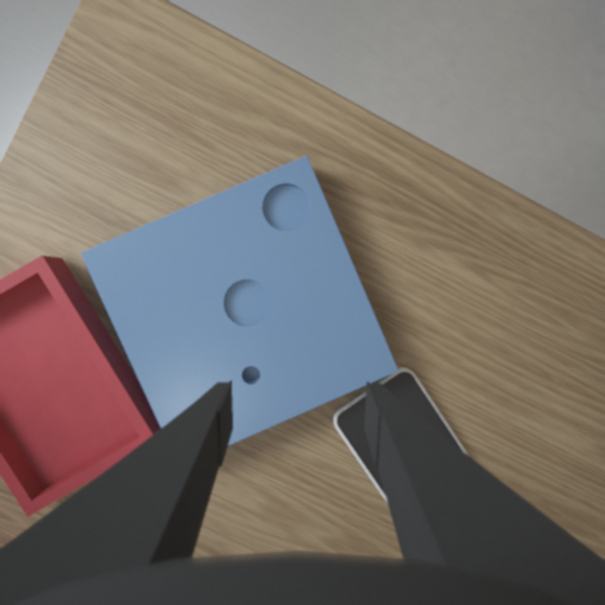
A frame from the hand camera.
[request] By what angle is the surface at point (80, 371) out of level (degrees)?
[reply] 0 degrees
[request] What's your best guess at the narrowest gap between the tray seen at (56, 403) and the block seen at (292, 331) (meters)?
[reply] 0.006 metres
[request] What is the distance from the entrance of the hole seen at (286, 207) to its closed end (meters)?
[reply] 0.005 metres
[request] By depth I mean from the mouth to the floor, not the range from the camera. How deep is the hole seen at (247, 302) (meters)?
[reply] 0.004 metres
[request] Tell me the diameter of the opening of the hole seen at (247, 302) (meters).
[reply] 0.034 metres
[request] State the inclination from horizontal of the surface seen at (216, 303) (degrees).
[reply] 0 degrees
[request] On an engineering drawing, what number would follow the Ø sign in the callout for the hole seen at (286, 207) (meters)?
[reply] 0.034 metres
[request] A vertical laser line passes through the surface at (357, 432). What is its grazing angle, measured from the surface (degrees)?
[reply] 90 degrees
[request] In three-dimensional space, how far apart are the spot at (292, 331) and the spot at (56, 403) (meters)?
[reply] 0.187 metres
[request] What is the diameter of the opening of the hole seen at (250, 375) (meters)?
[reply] 0.014 metres
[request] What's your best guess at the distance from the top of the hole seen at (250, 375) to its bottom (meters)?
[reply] 0.011 metres
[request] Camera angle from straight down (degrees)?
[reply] 3 degrees
